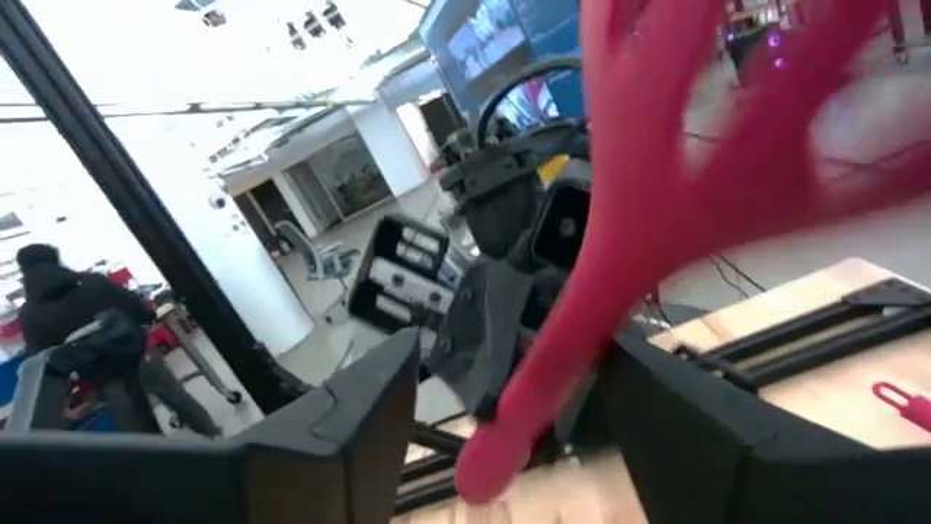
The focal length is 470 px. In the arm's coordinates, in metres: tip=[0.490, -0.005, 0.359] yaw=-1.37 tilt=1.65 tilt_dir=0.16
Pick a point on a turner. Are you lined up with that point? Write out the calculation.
Turner: at (582, 335)
Where the gripper would land if lowered straight down: below the image
Gap right in the image ≈ 0.015 m
Gap up in the image ≈ 0.000 m
Image right, in the arm's axes = (cos(yaw), sin(yaw)) = (cos(-1.37), sin(-1.37)) = (0.199, -0.980)
Image up, in the arm's axes = (-sin(yaw), cos(yaw)) = (0.980, 0.199)
Move = gap right · image right + gap up · image up = 0.015 · (0.199, -0.980) + 0.000 · (0.980, 0.199) = (0.003, -0.015) m
New position = tip + move = (0.490, -0.005) + (0.003, -0.015) = (0.493, -0.020) m
Distance to move = √(0.003² + (-0.015)²) = 0.015 m
Lined up (within 0.02 m)? 0.015 < 0.02, so yes
